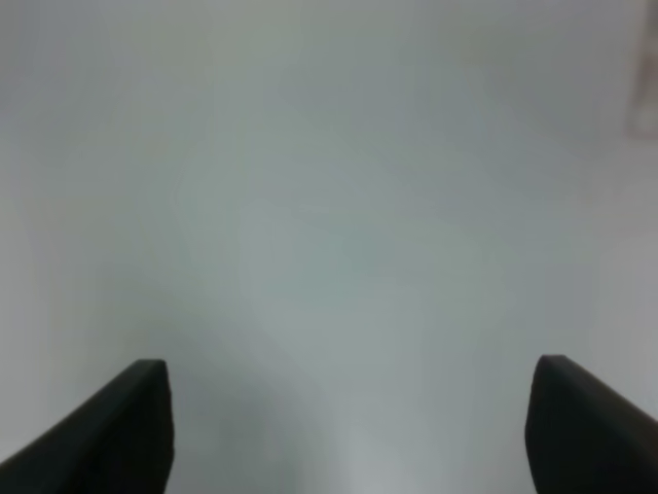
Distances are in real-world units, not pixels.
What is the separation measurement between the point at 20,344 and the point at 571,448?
0.300 metres

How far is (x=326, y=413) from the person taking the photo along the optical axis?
340 millimetres

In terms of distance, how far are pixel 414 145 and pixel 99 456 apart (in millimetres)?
260

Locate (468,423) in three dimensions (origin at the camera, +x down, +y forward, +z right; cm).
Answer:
(9.6, 34.6, 7.4)

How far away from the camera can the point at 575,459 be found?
0.340 feet

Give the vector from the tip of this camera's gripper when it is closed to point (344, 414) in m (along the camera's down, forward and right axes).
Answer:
(0.059, 0.217, 0.002)

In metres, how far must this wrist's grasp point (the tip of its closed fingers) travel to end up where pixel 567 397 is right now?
0.040

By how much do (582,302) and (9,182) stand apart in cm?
30.5

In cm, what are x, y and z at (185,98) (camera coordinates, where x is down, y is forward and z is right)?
(-7.6, 31.5, -7.5)

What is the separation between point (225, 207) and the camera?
0.323m

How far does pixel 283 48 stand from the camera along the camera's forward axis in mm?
315

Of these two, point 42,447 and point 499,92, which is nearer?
point 42,447

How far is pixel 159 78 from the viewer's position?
31.4 centimetres

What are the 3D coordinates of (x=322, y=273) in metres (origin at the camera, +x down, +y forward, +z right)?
(0.012, 0.330, -0.006)

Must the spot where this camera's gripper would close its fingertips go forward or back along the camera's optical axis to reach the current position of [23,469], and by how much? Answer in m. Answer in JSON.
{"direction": "back", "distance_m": 0.040}

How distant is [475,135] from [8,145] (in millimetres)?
236

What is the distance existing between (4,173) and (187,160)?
0.298 ft

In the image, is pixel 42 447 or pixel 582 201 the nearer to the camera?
pixel 42 447

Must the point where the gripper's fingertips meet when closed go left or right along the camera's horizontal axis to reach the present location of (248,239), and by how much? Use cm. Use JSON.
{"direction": "left", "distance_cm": 4.8}

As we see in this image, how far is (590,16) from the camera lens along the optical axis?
32.1 centimetres

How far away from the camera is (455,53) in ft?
1.049

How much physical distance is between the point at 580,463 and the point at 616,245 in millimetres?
264

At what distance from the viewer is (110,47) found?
12.21 inches

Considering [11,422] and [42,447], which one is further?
[11,422]

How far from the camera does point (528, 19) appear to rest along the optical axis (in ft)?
1.048
